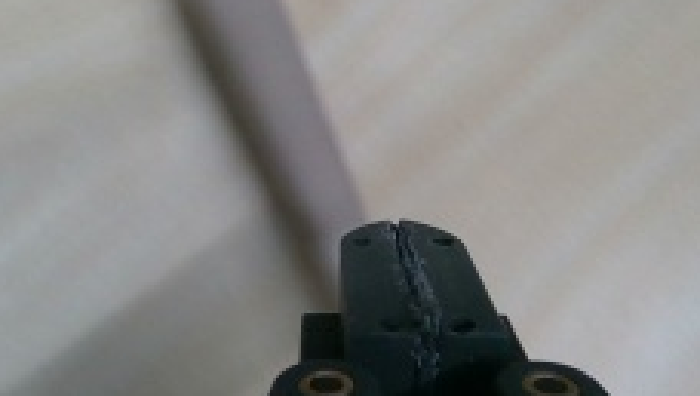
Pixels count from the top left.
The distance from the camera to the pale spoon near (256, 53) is 17.5 centimeters.
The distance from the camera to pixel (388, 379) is 7.7 centimeters.
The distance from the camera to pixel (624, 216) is 18.3 centimeters.
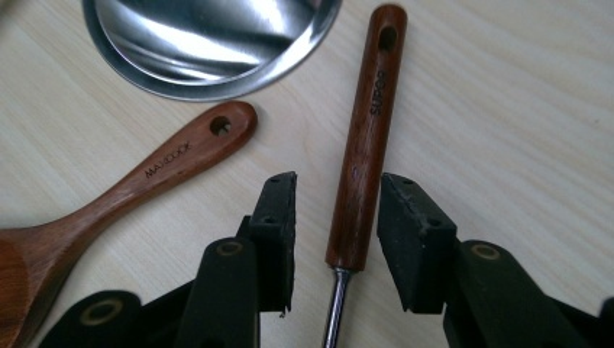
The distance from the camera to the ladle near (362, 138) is 14.3 centimeters.
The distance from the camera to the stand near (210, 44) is 16.4 centimeters.
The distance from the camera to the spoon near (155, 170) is 14.7 centimeters.
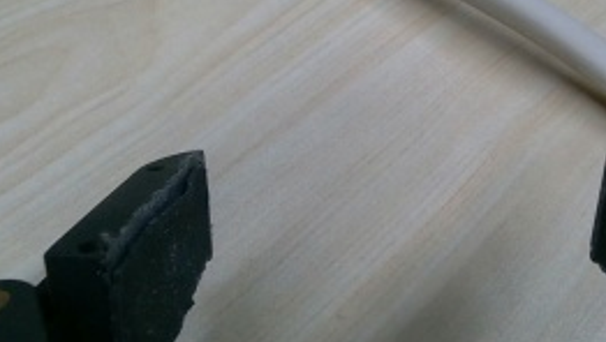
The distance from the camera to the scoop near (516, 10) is 14.8 centimeters.
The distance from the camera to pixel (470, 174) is 13.8 centimeters.
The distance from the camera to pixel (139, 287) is 7.3 centimeters.
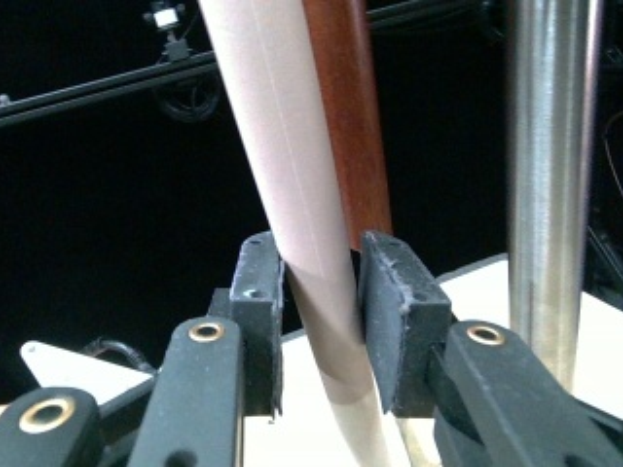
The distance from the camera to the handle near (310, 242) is 8.6 centimeters.
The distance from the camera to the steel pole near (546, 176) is 10.6 centimeters.
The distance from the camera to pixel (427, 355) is 7.8 centimeters.
